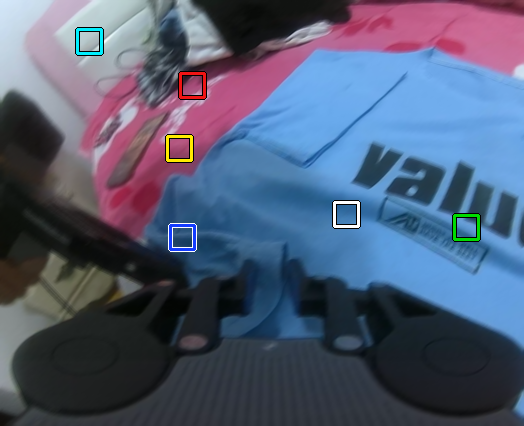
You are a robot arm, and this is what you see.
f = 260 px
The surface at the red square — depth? 48 cm
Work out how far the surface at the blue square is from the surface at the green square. 22 cm
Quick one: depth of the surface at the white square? 18 cm
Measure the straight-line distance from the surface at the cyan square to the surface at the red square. 70 cm
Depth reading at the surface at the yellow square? 35 cm
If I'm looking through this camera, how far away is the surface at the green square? 13 cm
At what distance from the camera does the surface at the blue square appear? 22 cm
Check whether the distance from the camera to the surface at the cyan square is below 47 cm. No
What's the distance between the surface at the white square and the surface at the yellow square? 26 cm
